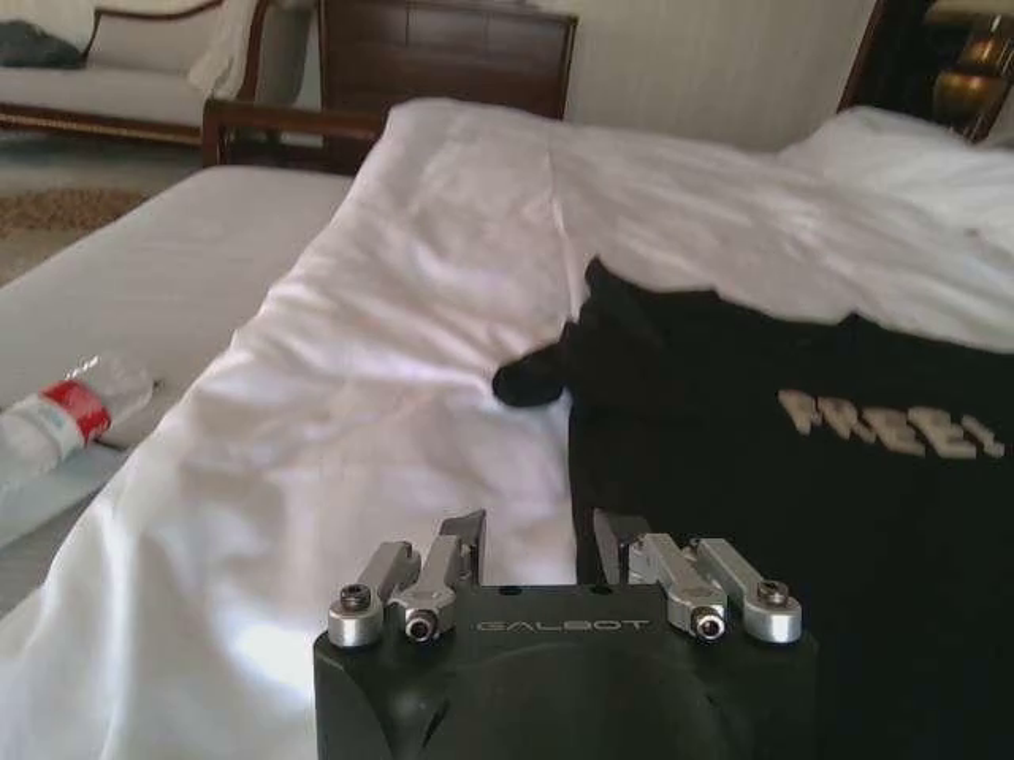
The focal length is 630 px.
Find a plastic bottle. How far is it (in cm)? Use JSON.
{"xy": [57, 420], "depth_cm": 54.5}
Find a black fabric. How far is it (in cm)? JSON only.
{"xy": [713, 426], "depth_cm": 44.4}
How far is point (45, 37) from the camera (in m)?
2.824
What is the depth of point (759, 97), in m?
3.385
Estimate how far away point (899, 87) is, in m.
3.214
